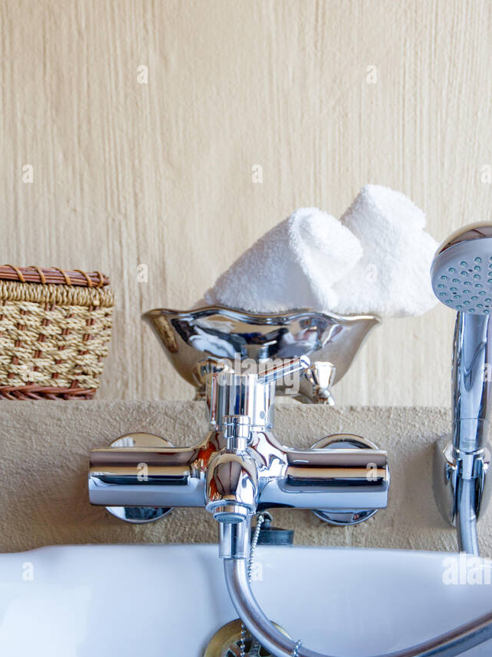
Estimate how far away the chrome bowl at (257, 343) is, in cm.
73.5
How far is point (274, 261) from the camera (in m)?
0.734
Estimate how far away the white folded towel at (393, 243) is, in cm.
77.1
